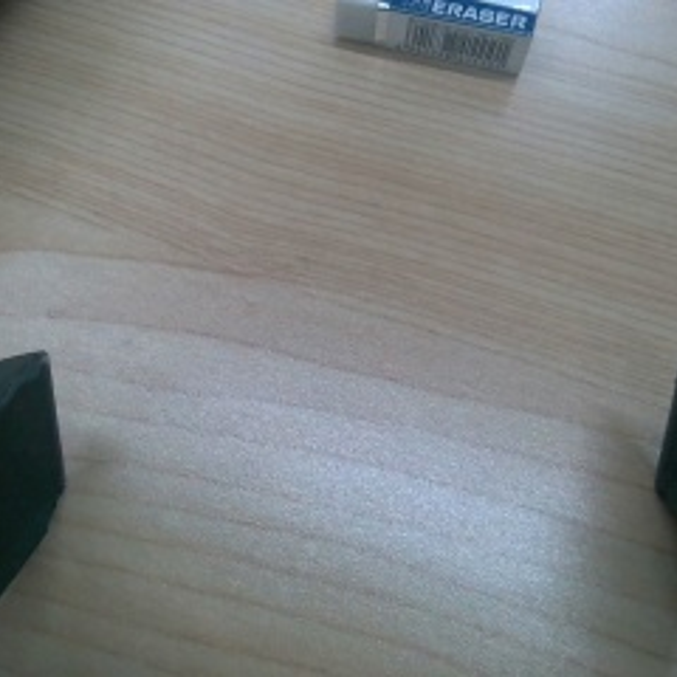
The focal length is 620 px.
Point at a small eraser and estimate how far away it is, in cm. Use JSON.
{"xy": [472, 35], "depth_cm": 13.1}
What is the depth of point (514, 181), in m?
0.12
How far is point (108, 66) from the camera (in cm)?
13.9
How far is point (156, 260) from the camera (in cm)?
11.5
